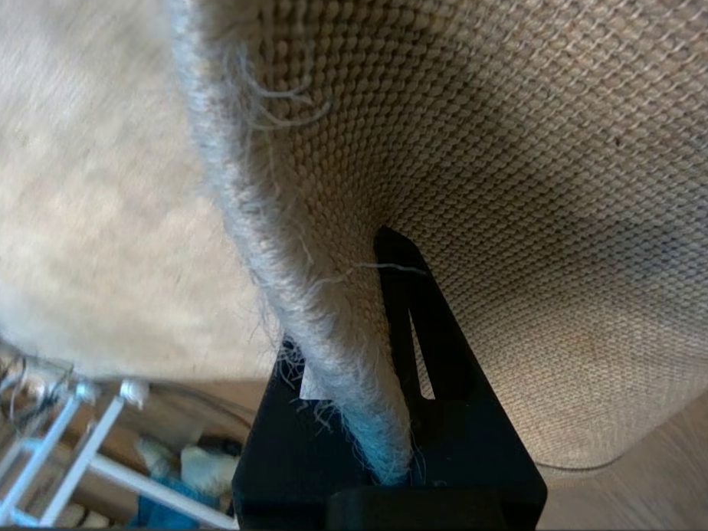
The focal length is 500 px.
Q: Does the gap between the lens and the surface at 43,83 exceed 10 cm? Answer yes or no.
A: Yes
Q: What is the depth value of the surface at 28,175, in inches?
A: About 17.4 in.
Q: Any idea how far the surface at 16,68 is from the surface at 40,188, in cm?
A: Around 14.7 cm, point to point.
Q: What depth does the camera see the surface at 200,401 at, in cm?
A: I'd say 87.9 cm.
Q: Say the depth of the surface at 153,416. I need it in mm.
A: Its depth is about 1100 mm.
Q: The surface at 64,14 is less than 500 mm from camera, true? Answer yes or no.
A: Yes
